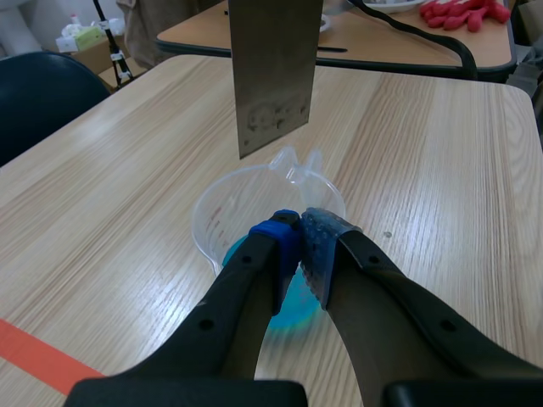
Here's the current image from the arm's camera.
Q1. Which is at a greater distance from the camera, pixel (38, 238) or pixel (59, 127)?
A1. Pixel (59, 127)

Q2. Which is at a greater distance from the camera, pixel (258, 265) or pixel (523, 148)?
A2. Pixel (523, 148)

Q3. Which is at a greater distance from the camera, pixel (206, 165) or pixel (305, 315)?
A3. Pixel (206, 165)

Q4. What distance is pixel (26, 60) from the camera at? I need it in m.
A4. 0.496 metres

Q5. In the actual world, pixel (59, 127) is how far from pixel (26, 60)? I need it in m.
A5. 0.105 metres

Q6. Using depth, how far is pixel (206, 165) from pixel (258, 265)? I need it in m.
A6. 0.307 metres

